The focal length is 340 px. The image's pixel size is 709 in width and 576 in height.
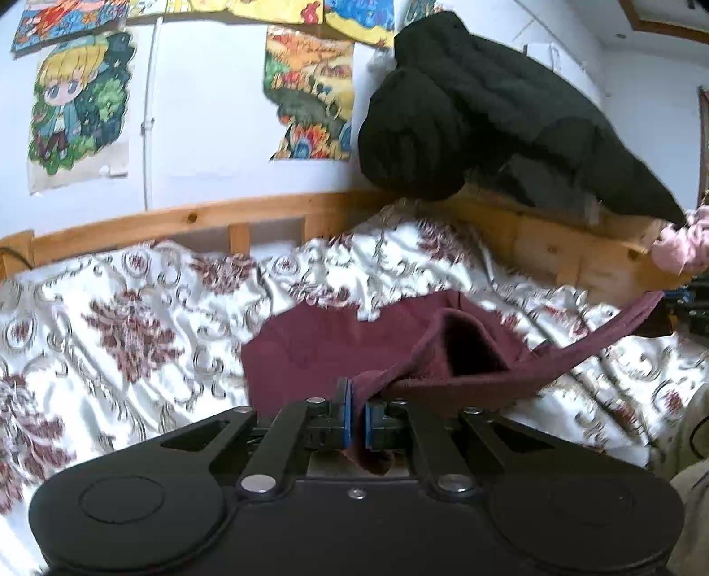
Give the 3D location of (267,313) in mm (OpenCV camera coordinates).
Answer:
(-152, 44, 575)

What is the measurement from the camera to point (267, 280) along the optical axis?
66.1cm

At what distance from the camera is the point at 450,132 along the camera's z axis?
0.60m

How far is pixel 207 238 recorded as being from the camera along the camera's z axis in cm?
70.1

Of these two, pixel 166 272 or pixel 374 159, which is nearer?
pixel 166 272

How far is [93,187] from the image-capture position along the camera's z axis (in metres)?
0.55

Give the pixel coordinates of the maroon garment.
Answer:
[308,350]

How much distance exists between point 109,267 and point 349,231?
0.56 meters

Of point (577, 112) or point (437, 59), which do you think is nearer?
point (577, 112)

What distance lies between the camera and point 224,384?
42.3 cm

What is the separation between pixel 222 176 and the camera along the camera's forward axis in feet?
2.38

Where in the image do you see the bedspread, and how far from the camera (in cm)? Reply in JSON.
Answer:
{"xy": [129, 310], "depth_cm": 45.6}

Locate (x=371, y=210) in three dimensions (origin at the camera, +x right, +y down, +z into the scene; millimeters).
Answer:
(48, -215, 915)

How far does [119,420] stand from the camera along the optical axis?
288 millimetres

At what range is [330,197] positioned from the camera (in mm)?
829

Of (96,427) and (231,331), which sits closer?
(96,427)

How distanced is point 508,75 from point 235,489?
82.3 centimetres

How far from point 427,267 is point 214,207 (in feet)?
1.58

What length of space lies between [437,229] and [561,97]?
0.43 metres
